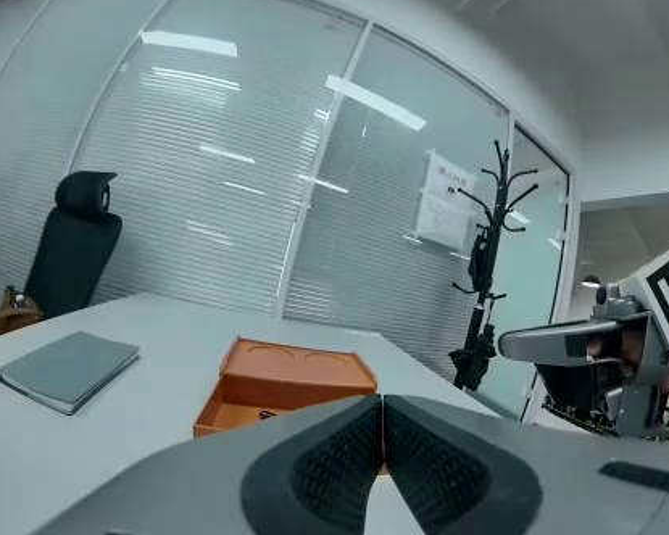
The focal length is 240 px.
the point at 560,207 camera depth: 152.0 cm
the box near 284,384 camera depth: 34.7 cm
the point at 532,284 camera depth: 144.4 cm
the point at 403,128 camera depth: 112.4 cm
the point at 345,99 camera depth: 105.7 cm
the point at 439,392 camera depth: 52.7 cm
